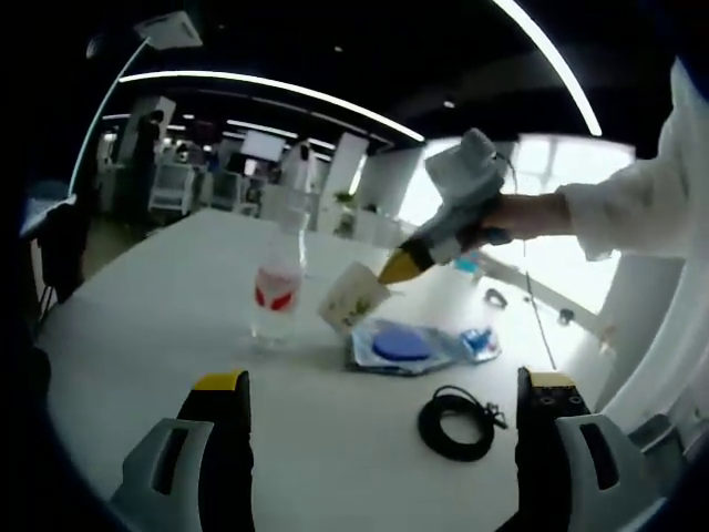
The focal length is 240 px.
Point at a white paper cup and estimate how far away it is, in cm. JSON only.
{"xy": [358, 293], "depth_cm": 27.7}
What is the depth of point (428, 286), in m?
0.84
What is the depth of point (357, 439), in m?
0.19
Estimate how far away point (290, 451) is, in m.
0.15
